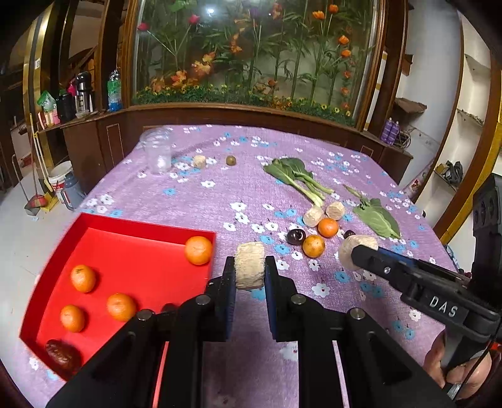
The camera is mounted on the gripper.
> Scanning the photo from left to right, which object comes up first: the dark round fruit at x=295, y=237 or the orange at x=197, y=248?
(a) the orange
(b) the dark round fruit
(a)
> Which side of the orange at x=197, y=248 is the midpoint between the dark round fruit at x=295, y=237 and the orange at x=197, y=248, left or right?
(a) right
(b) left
(a)
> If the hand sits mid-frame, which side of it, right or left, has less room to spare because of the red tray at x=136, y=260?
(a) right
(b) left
(b)
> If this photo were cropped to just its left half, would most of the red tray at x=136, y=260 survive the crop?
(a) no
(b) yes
(b)
